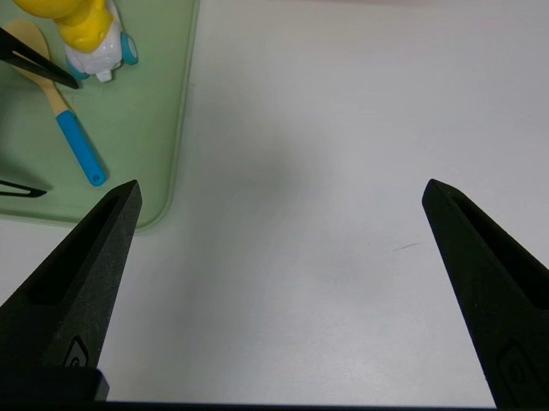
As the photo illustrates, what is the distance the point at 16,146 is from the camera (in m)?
0.32

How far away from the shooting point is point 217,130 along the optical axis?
319 mm

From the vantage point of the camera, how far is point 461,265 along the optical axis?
96 mm

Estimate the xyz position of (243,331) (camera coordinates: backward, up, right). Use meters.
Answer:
(-0.302, -0.104, -0.025)

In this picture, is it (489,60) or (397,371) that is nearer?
(397,371)

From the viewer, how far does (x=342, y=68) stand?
321 millimetres

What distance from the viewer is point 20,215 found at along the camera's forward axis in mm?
317

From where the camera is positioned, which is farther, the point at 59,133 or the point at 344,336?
the point at 59,133

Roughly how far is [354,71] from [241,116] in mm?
103

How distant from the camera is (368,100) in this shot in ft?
1.04

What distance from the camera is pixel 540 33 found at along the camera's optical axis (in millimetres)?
318

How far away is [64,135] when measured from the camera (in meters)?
0.31

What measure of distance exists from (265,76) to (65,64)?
0.18 m

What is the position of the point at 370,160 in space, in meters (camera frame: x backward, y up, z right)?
(-0.312, 0.037, 0.078)

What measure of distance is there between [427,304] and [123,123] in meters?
0.30

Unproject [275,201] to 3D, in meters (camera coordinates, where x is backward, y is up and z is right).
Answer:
(-0.311, 0.003, 0.001)

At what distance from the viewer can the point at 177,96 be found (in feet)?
1.06

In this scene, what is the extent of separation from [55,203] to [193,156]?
5.16 inches

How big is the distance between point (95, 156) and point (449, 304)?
32.0cm

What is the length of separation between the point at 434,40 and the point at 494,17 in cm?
5.2
